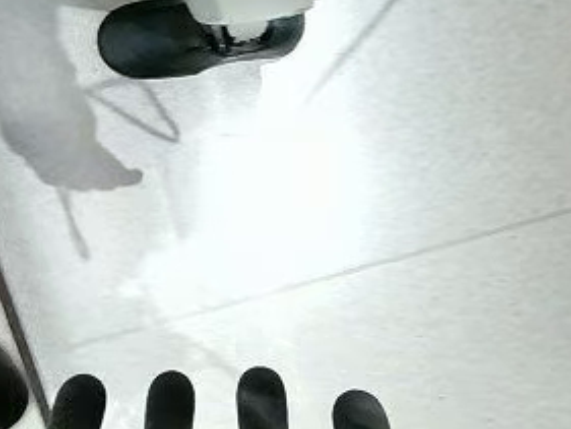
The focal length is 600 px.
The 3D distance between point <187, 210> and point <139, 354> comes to 13.7 cm.
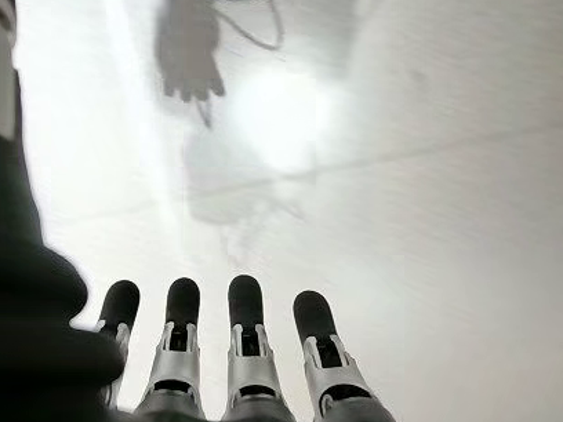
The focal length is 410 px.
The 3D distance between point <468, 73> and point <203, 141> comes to 23.4 cm.
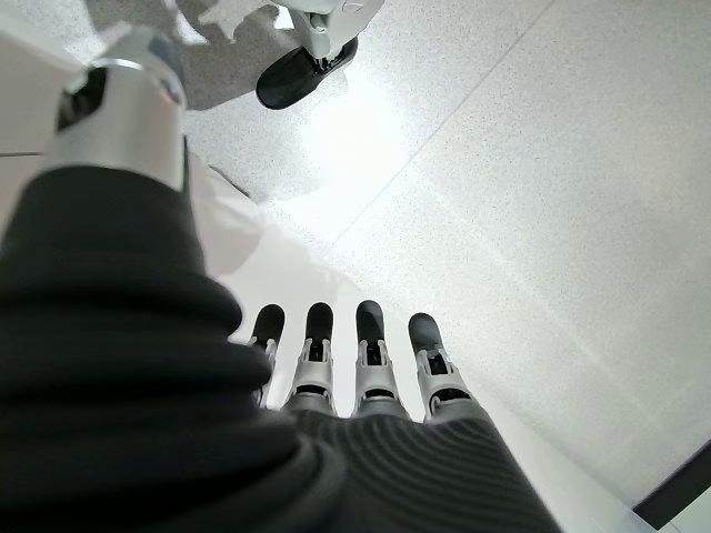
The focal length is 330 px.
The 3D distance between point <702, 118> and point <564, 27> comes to 32.4 cm.
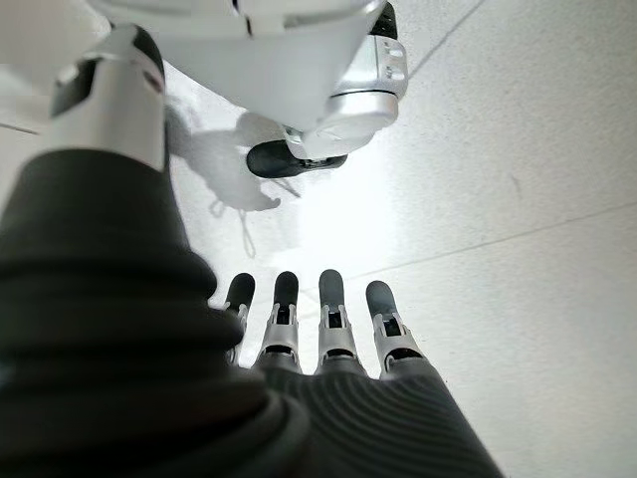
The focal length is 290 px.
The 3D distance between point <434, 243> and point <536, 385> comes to 31.2 cm.
